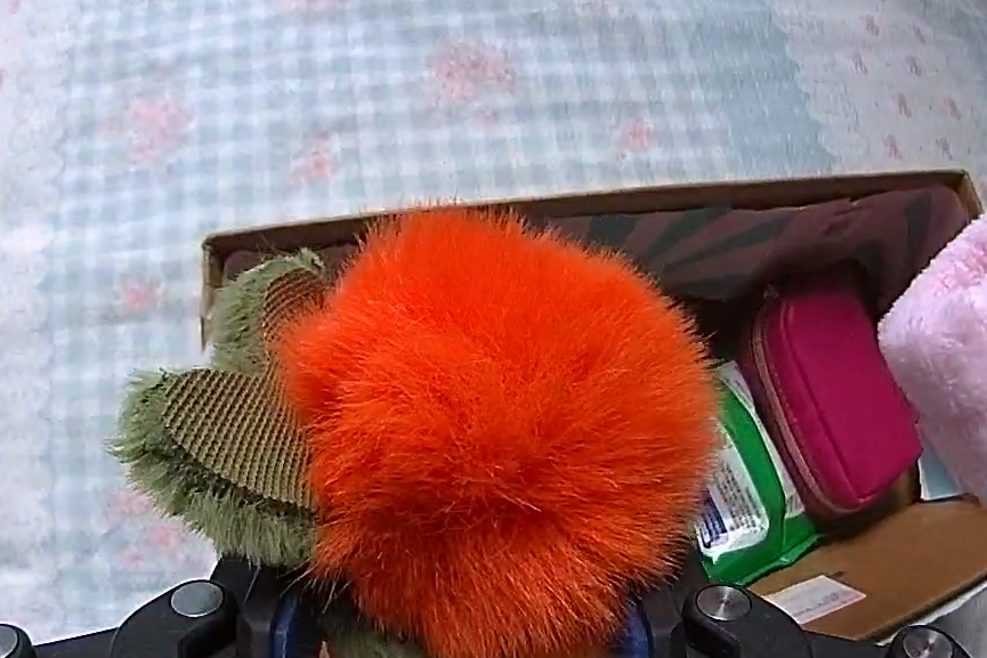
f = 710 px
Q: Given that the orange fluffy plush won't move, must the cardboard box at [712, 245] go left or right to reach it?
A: left
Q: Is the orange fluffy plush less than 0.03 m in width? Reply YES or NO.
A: NO
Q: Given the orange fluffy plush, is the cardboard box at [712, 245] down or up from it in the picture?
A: up
